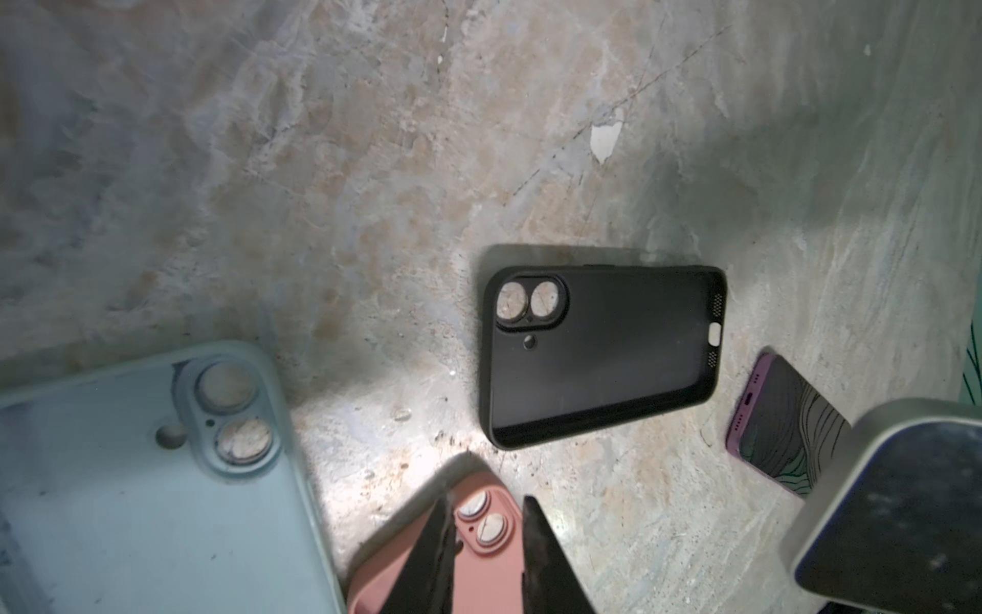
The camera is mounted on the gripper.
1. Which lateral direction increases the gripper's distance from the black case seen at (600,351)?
Left.
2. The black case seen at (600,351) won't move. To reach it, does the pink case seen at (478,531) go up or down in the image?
Up.
